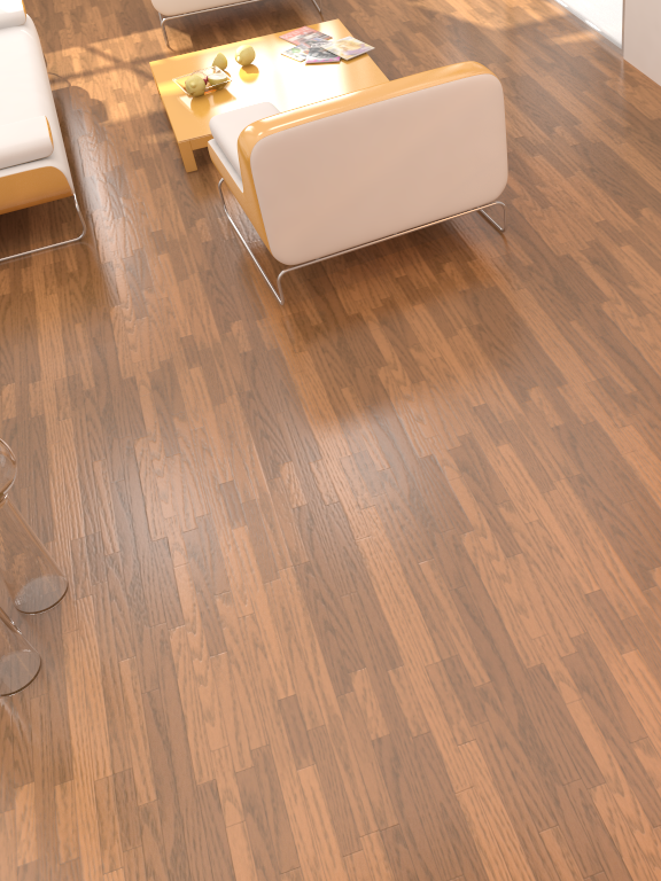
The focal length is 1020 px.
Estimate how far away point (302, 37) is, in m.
5.157
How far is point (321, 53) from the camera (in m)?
4.968
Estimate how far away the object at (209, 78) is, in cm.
479.2
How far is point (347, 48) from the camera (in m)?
4.969
